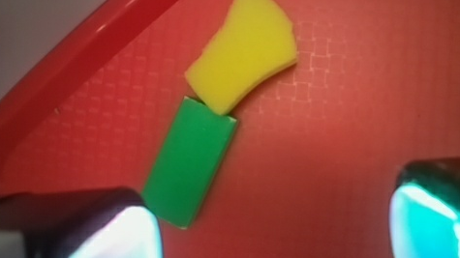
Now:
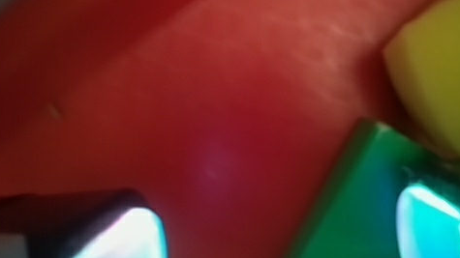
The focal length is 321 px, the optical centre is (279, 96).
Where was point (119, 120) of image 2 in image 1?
[85, 112]
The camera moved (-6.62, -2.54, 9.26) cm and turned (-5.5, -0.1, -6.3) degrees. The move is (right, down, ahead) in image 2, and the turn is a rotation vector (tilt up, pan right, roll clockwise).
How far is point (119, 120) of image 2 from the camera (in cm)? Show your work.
Match in image 1: (85, 112)
Lens distortion: too large to triangulate
Estimated depth ~ 7.9 cm
